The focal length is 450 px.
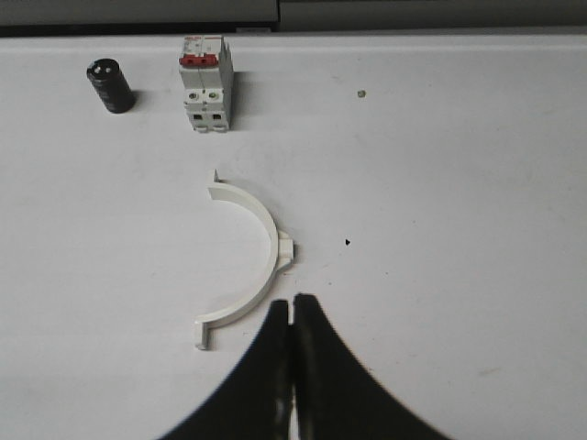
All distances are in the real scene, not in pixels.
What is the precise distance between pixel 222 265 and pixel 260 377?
0.300 metres

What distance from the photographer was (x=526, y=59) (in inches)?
18.64

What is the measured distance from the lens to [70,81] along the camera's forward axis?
0.478 metres

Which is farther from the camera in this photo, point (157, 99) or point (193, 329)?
point (157, 99)

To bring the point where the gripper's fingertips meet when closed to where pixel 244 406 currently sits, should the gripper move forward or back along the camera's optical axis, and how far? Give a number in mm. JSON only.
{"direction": "back", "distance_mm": 48}

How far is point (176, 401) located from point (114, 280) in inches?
4.34

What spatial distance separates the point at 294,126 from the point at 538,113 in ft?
0.770

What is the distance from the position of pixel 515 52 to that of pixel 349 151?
0.717ft

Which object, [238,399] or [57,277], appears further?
[57,277]

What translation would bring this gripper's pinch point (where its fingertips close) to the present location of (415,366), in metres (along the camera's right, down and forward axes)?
(0.088, 0.082, 0.213)

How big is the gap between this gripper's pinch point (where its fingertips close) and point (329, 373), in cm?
3.9

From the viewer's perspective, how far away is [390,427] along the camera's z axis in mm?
62

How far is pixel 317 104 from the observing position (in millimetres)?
453

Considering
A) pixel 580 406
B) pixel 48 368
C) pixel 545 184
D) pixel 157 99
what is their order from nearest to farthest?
pixel 580 406 < pixel 48 368 < pixel 545 184 < pixel 157 99

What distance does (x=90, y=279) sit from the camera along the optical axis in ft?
1.212

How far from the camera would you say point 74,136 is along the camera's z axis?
442 millimetres

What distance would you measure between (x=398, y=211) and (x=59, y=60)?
39.3 cm

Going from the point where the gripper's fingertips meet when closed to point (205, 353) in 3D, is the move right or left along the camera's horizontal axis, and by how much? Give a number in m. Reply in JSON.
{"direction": "left", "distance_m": 0.066}

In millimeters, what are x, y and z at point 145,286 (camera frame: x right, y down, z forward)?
(-117, 62, 365)

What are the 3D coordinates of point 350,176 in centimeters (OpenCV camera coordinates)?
(5.5, -3.0, 41.1)

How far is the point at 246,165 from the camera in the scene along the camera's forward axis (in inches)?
16.52

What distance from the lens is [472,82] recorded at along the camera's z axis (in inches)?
18.09

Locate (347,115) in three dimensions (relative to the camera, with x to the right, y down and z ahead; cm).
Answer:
(5.6, -9.3, 44.5)

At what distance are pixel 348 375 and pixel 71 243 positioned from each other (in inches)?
14.35

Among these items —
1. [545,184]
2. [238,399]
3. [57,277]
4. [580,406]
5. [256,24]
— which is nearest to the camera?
[238,399]

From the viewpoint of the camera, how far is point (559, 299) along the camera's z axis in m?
0.350

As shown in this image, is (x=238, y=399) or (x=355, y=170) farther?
(x=355, y=170)
